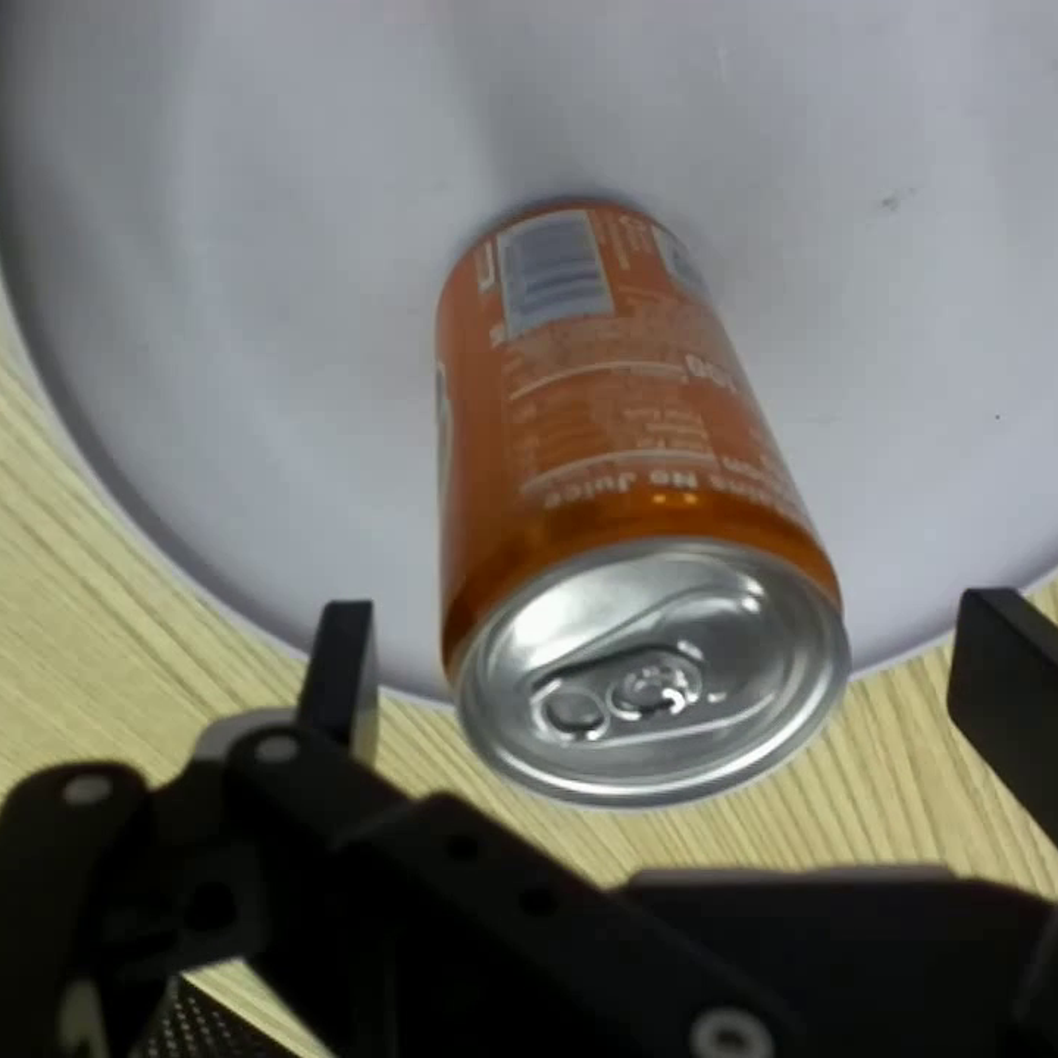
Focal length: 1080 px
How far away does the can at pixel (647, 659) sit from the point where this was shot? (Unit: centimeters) 14.3 centimeters
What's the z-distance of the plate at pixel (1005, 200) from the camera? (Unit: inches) 8.6 inches
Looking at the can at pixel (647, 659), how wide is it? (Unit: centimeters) 5.0 centimeters
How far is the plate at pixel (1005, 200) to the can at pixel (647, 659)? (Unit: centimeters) 14.1 centimeters
